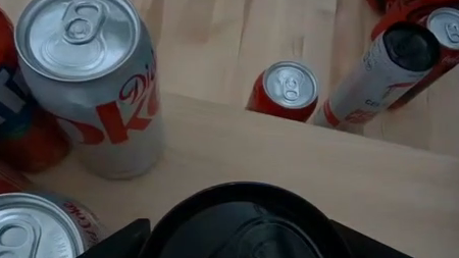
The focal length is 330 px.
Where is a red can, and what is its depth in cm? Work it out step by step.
Position in the image: (283, 98)
Edge pixels: (255, 82), (317, 96)
Span in the image = √((317 - 255)² + (96 - 82)²) = 64 px
Actual span ≈ 6.1 cm
Distance from the camera = focal length × actual span / span in the image = 330 × 6.1 / 64 = 31.5 cm
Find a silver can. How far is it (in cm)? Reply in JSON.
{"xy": [20, 233], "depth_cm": 11.3}
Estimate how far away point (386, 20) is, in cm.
45.4
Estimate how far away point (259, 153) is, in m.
0.27
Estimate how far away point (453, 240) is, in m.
0.26
